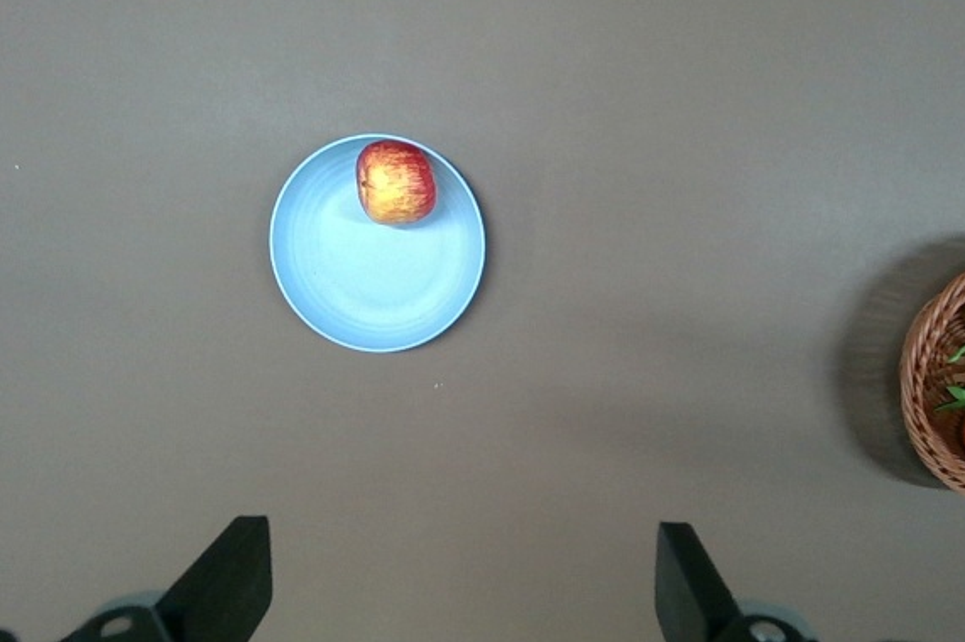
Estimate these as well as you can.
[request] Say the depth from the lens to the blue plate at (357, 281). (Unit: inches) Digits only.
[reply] 24.6
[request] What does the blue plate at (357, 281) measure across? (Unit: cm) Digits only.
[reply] 20.1
